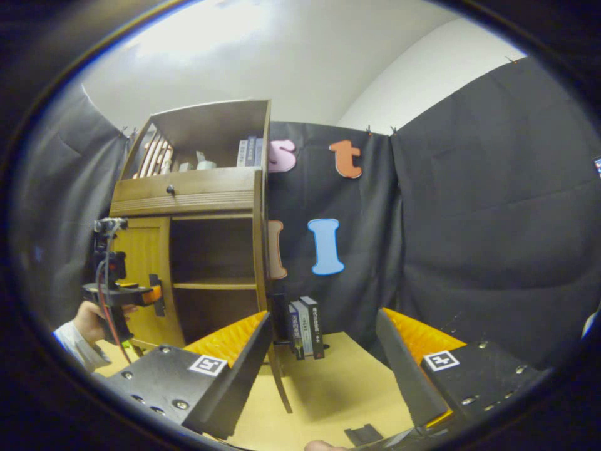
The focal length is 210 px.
- the table @ <339, 381> depth (from camera): 46 centimetres.
- distance the table @ <339, 381> to the surface at <391, 184>: 119 centimetres.
- depth at the surface at <436, 261>: 80 centimetres.
- distance camera to the surface at <361, 329>: 95 centimetres.
- est. distance the surface at <286, 182> to the surface at <398, 190>: 69 centimetres.
- sensor-to-surface at <286, 182> distance: 107 centimetres.
- Distance (the surface at <296, 379>, the surface at <178, 322>): 45 centimetres.
- Euclidean the surface at <436, 261>–the surface at <361, 329>: 59 centimetres.
